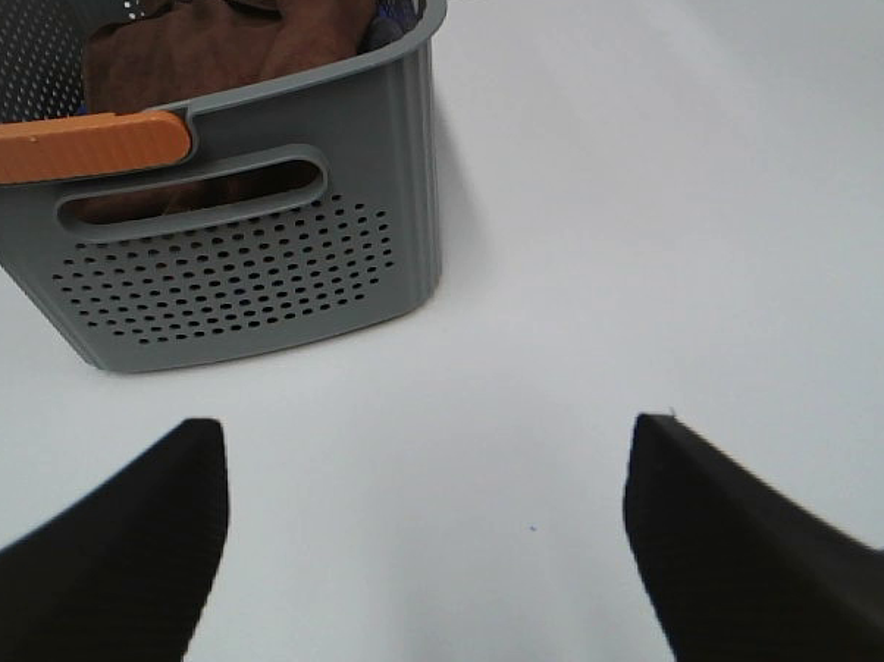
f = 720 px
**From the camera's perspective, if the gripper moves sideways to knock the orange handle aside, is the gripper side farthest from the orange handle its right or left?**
right

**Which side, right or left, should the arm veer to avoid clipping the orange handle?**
right

